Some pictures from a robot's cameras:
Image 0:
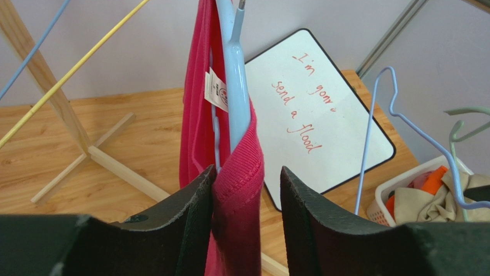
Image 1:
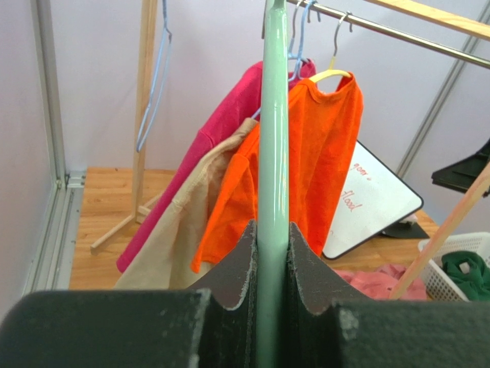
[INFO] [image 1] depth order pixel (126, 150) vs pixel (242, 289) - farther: Pixel (126, 150).
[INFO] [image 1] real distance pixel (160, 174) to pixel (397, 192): 68.3 centimetres.
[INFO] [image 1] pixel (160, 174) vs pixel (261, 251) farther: Pixel (160, 174).
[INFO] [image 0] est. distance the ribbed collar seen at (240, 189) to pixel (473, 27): 86.9 centimetres.
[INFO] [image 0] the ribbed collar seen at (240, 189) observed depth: 10.7 centimetres.
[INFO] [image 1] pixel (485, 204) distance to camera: 98.6 centimetres.
